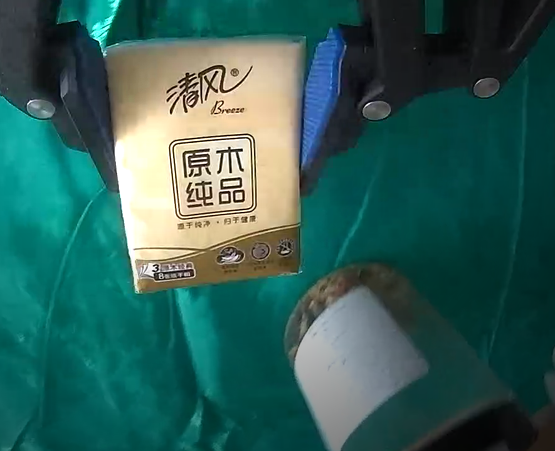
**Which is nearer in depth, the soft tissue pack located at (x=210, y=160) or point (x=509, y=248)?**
The soft tissue pack located at (x=210, y=160)

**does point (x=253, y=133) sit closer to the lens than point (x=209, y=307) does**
Yes

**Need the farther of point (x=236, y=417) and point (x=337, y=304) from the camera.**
Point (x=236, y=417)

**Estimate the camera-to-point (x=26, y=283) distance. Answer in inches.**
Around 6.0 inches

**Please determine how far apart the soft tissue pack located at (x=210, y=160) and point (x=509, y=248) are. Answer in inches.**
Around 9.4 inches

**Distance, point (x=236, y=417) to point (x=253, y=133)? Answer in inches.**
Around 7.7 inches

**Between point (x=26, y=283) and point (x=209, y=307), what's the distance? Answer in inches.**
Around 3.6 inches

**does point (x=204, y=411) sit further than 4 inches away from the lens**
Yes

